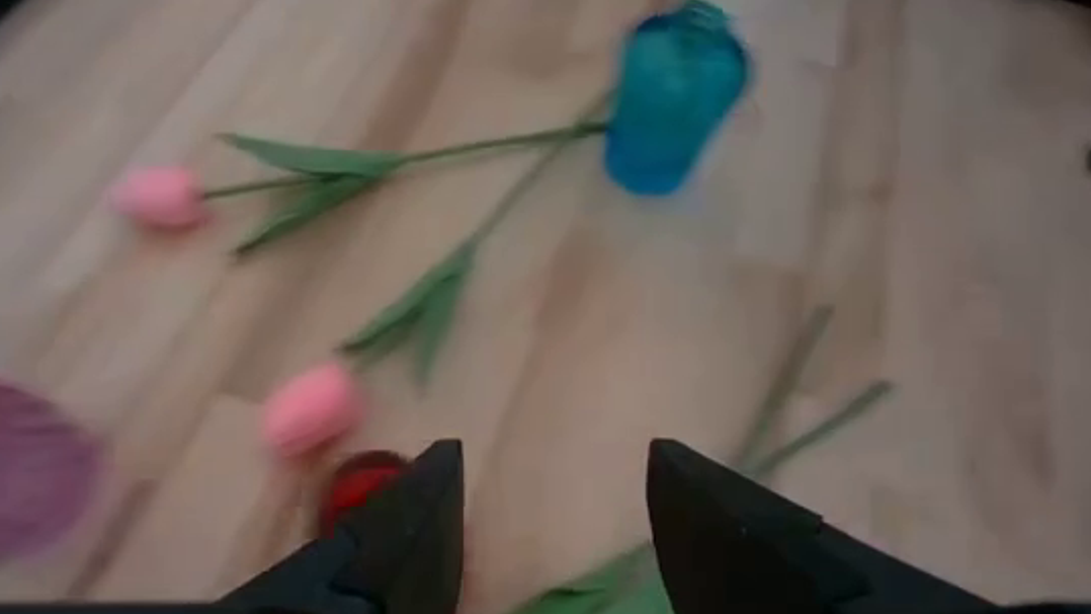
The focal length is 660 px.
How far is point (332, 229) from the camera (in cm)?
36.7
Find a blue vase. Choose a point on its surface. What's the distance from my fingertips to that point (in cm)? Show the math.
Where the fingertips would meet: at (561, 473), depth ≈ 11.0 cm
Blue vase: at (683, 82), depth ≈ 32.5 cm
Forward = object depth - fingertip depth = 32.5 - 11.0 = 21.5 cm
Right of the fingertips ≈ 8.1 cm
Down from the fingertips ≈ -15.7 cm
Total distance = √(forward² + right² + down²) = √(21.5² + 8.1² + (-15.7)²) = 27.8 cm
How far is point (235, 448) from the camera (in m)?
0.308
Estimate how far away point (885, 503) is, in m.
0.324
